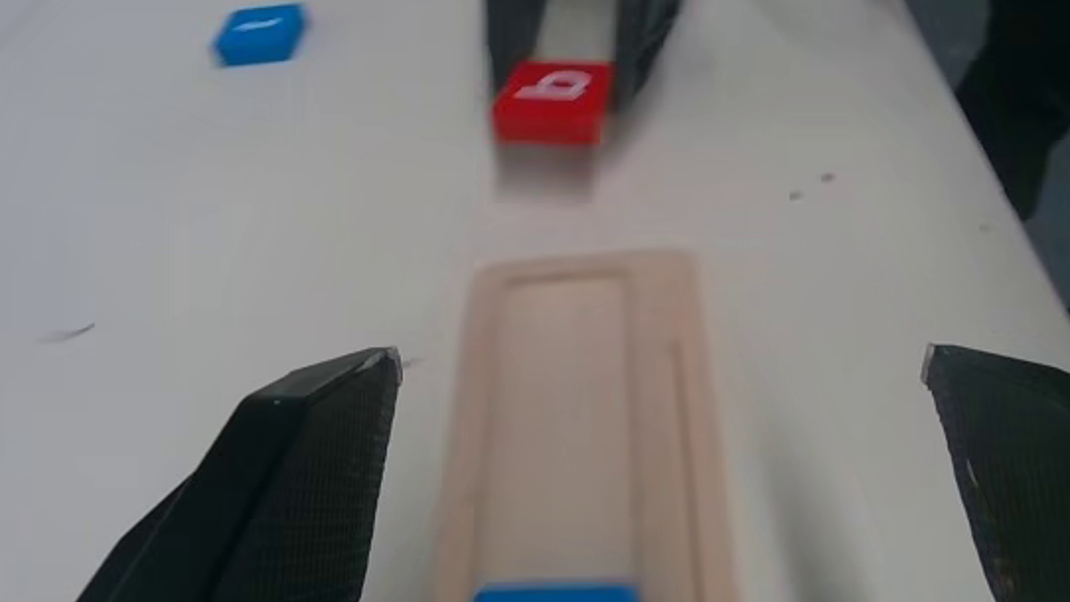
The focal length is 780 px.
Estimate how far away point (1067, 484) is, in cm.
7.4
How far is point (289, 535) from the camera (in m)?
0.069
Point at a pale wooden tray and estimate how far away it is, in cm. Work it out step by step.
Position in the image: (585, 474)
Endpoints: (441, 512), (725, 512)
Size in pixels = 725 - 441 = 284 px
Actual size ≈ 6.1 cm
Distance = focal length × actual size / size in pixels = 780 × 6.1 / 284 = 16.8 cm
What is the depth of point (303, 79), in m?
0.302
